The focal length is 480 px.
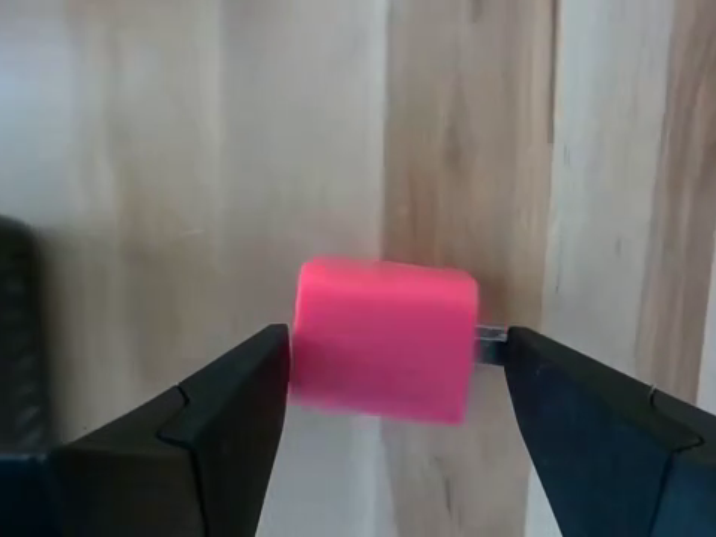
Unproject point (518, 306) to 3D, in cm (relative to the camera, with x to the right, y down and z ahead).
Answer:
(4.4, 1.0, 13.3)

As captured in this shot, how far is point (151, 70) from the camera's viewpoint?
0.128 metres

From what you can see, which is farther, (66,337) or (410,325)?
(66,337)

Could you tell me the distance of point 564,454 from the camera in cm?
8.2

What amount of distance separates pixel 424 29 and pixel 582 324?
89 millimetres

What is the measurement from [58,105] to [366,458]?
13.1cm

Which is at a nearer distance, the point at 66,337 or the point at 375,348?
the point at 375,348

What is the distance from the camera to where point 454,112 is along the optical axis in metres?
0.127

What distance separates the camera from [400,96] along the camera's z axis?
0.127 m

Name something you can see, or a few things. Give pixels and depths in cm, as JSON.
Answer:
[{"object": "pink block", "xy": [385, 339], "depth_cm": 10.0}]

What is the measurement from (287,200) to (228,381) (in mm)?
65

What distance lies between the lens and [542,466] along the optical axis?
9.0 cm

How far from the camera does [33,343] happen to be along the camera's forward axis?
13.0cm

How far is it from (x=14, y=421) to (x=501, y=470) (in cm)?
13.1

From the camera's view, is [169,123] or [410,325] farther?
[169,123]

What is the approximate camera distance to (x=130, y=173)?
13.2cm

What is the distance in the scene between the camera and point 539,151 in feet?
0.417

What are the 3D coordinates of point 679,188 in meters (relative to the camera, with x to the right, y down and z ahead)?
(0.084, -0.021, 0.127)
